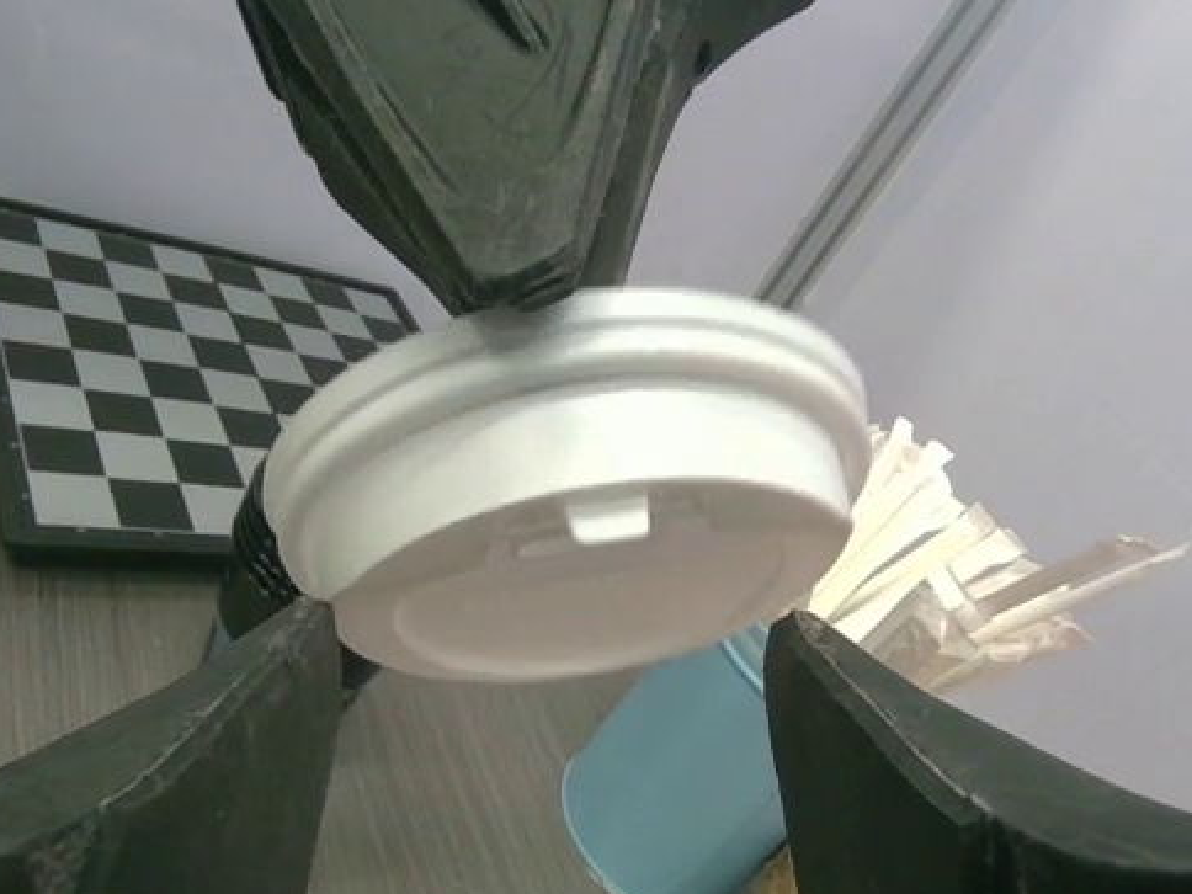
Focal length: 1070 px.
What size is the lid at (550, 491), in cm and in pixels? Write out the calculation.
Physical size ≈ 7.6 cm
Edge pixels: (282, 552), (866, 421)
Apparent size = √((866 - 282)² + (552 - 421)²) = 599 px
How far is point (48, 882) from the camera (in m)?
0.068
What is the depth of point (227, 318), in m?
0.677
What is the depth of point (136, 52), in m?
0.655
